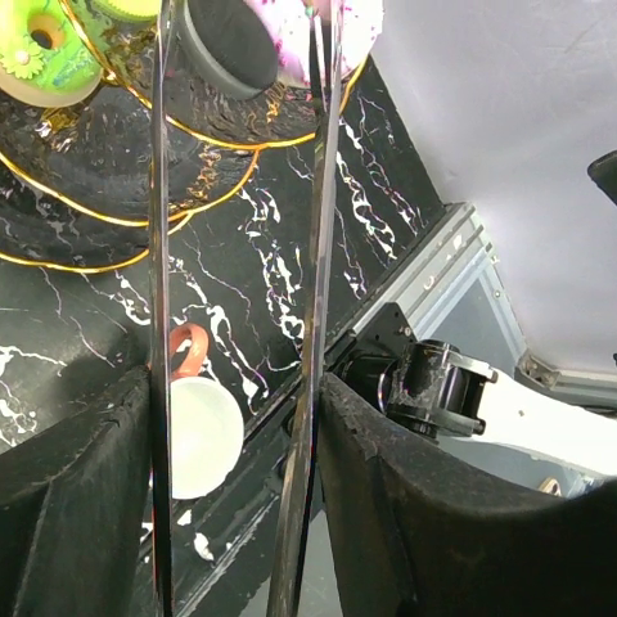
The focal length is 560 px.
The estimated depth of the green donut at (32, 45) from the camera is 27.1 cm.
Measured left/right from the fingertips, the green donut at (32, 45) sits 10.1 cm to the left.
